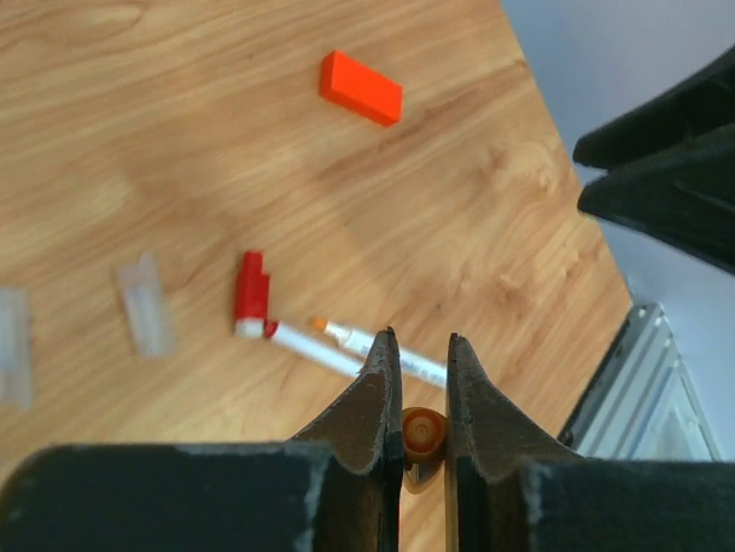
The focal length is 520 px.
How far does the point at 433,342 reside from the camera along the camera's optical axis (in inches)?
12.96

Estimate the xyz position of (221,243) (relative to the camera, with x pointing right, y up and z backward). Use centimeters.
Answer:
(-6.8, 1.5, -25.9)

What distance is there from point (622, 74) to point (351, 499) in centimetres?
50.1

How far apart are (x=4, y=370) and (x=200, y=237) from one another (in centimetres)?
9.0

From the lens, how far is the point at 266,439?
0.257 metres

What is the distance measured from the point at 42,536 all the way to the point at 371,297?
0.896ft

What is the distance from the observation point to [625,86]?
44.5cm

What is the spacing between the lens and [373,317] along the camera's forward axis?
0.305 m

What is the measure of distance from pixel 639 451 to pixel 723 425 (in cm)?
18.8

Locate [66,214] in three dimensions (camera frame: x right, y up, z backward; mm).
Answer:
(-118, 24, -224)

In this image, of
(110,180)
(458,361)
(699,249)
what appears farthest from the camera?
(110,180)

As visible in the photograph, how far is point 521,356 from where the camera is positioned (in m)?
0.380

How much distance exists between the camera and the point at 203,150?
0.854ft

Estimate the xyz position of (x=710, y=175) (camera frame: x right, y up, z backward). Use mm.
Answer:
(125, 37, -176)

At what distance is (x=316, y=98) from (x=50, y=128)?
132 millimetres

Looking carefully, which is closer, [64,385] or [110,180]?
[64,385]

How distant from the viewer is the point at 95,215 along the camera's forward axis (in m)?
0.230

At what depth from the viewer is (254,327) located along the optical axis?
25.0cm

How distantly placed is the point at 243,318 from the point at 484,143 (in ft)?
0.771

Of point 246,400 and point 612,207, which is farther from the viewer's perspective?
point 246,400

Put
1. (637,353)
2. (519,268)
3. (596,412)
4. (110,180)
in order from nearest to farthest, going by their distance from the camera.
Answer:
(110,180) → (519,268) → (596,412) → (637,353)

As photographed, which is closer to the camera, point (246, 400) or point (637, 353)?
point (246, 400)

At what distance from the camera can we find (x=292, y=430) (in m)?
0.265
